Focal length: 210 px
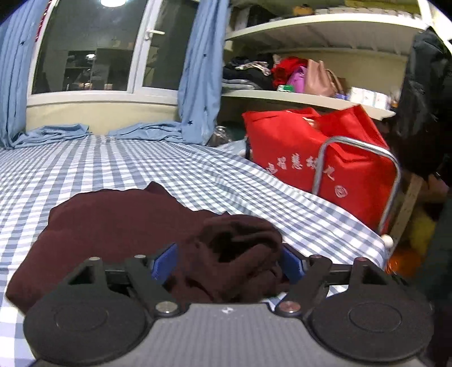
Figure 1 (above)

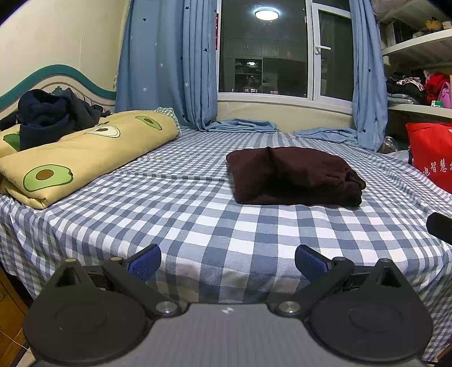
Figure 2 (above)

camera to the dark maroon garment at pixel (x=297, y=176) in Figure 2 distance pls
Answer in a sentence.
From where the picture was taken, the dark maroon garment at pixel (x=297, y=176) in Figure 2 is about 0.364 metres away.
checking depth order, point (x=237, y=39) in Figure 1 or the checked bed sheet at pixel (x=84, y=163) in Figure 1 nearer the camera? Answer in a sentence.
Point (x=237, y=39) in Figure 1 and the checked bed sheet at pixel (x=84, y=163) in Figure 1 differ in depth, and the closer of them is the checked bed sheet at pixel (x=84, y=163) in Figure 1.
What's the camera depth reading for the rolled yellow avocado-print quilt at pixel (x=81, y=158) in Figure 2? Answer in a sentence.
The rolled yellow avocado-print quilt at pixel (x=81, y=158) in Figure 2 sits 0.453 metres from the camera.
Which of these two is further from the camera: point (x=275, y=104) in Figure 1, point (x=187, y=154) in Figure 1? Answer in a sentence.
Of point (x=275, y=104) in Figure 1 and point (x=187, y=154) in Figure 1, the more remote from the camera is point (x=275, y=104) in Figure 1.
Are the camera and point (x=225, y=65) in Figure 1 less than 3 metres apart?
Yes.
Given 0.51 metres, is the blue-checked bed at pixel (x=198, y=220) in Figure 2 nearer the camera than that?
Yes.
